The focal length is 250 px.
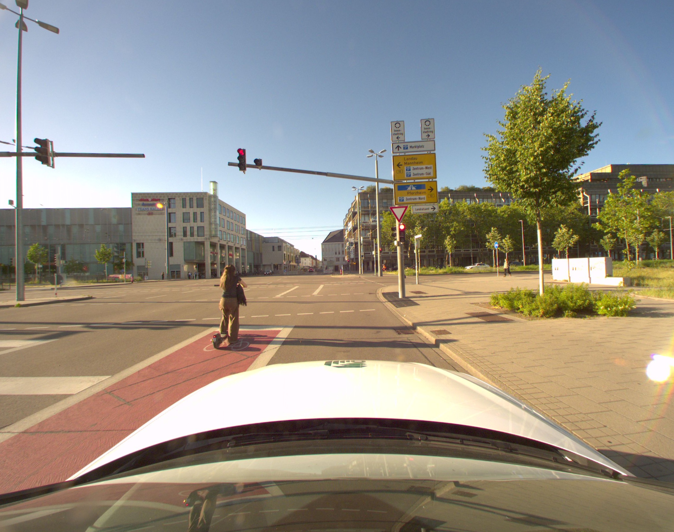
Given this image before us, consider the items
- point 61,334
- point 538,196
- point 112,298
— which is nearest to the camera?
point 61,334

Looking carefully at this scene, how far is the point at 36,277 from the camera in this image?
39.7m

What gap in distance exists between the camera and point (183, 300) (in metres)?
11.9

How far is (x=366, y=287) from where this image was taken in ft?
53.9

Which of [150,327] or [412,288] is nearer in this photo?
[150,327]

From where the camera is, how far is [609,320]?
5.48m

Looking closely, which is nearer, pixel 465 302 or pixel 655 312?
pixel 655 312

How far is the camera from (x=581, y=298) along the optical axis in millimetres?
6358

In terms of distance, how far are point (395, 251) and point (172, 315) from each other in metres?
61.6

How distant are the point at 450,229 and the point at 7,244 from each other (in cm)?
10048

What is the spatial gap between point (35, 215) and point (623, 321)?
9447 cm

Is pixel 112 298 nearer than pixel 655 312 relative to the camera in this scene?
No

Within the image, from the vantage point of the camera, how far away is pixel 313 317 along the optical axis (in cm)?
760

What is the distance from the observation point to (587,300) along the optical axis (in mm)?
6335

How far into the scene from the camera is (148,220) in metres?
60.5

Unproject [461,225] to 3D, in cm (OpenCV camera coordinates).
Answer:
(2562, -812, 5381)

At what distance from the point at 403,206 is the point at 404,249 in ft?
211

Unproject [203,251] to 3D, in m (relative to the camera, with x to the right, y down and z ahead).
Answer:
(-36.12, -3.30, 65.84)

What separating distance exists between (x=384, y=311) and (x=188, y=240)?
66.0 m

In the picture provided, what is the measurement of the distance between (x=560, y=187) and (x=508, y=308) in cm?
358

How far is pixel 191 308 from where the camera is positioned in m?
9.53

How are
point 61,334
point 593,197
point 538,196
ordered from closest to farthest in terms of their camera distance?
point 61,334
point 538,196
point 593,197

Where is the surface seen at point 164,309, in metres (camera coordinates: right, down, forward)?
(-6.62, 1.66, 9.43)
